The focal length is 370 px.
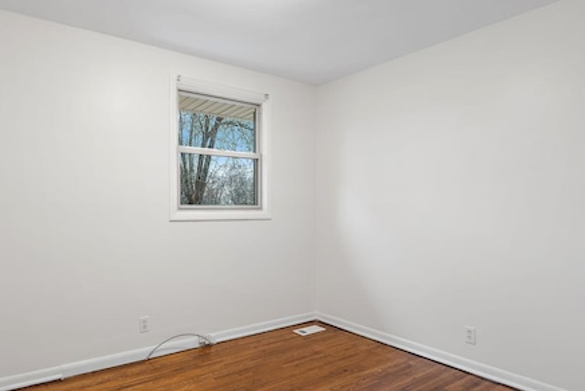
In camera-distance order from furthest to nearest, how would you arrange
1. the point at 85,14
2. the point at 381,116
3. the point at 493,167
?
the point at 381,116, the point at 493,167, the point at 85,14

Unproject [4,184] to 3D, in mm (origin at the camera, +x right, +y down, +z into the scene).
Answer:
(-1989, -76, 2300)

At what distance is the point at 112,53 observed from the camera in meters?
2.82

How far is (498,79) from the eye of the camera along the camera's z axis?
2948 millimetres

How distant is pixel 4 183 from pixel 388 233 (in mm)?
3181

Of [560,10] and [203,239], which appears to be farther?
[203,239]

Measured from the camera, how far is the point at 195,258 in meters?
3.24

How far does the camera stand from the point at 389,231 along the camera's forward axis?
359cm

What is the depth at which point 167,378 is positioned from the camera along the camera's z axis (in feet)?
8.46

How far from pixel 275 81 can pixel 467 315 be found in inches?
110

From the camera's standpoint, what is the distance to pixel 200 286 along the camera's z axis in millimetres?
3267

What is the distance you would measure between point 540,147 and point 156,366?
10.6ft

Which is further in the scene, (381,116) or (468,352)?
(381,116)

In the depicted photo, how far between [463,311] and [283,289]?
1691 mm

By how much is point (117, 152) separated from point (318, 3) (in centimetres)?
185

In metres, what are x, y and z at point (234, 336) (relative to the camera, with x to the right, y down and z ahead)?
(-0.58, 1.38, 3.47)

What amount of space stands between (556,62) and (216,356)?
10.8 feet

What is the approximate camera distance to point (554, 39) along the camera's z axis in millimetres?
2706

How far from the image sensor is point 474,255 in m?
3.03

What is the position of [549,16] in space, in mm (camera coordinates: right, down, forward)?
(1679, -1179, 2728)

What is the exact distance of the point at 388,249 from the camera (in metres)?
3.59

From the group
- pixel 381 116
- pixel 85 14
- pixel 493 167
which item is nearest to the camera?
pixel 85 14

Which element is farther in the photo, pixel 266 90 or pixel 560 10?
pixel 266 90
